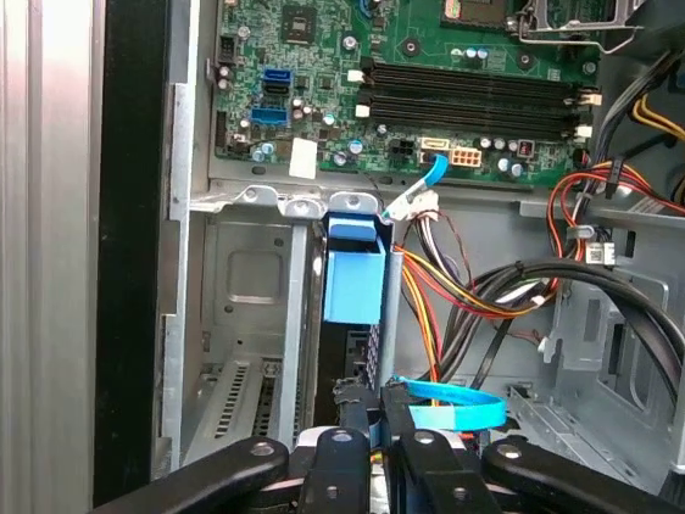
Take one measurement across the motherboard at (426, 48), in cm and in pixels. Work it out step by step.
True span ≈ 24.9 cm
Edges: (220, 35), (598, 59)
Span in pixels = √((598 - 220)² + (59 - 35)²) = 379 px
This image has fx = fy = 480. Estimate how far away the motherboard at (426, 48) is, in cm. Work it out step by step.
Distance = focal length × true span / span in pixels = 480 × 24.9 / 379 = 31.5 cm
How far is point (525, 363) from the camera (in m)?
0.357
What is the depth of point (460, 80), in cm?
31.4
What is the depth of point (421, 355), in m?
0.348
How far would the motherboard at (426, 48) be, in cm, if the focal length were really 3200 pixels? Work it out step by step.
Distance = focal length × true span / span in pixels = 3200 × 24.9 / 379 = 210.2 cm
